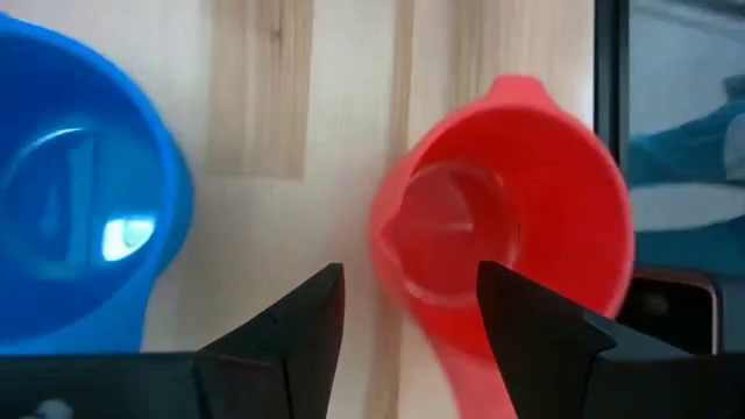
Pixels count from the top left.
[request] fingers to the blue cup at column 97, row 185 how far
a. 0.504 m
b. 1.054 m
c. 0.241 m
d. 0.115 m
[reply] d. 0.115 m
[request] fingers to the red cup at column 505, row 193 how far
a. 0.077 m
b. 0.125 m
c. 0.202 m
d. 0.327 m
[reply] a. 0.077 m
